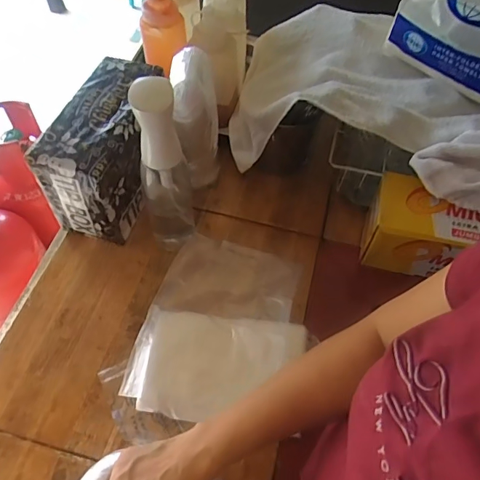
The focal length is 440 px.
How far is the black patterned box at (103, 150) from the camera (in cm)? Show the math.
Endpoints: (107, 56), (77, 232)
True size ≈ 27.3 cm
Size in pixels = sqrt((107 - 77)^2 + (232 - 56)^2) = 179 px
Distance = focal length * true size / size in pixels = 440 * 27.3 / 179 = 67.1 cm
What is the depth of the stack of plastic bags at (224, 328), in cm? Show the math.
Endpoints: (246, 247), (194, 422)
True size ≈ 25.2 cm
Size in pixels = sqrt((246 - 194)^2 + (422 - 247)^2) = 183 px
Distance = focal length * true size / size in pixels = 440 * 25.2 / 183 = 60.6 cm
